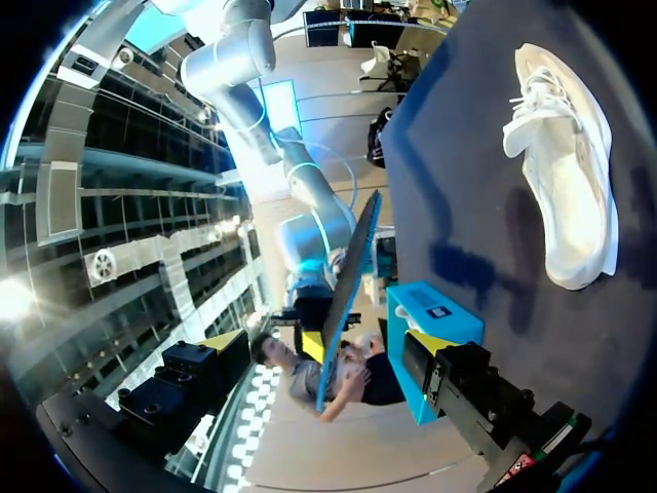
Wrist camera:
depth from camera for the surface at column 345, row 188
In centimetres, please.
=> Looks like 229 cm.
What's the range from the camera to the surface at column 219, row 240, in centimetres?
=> It's about 579 cm away.
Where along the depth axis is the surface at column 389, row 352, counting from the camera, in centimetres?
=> About 76 cm.
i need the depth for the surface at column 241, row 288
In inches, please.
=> Depth: 239 in.
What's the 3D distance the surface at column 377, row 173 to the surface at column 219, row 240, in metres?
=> I'd say 5.15 m.
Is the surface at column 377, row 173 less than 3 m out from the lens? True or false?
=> true
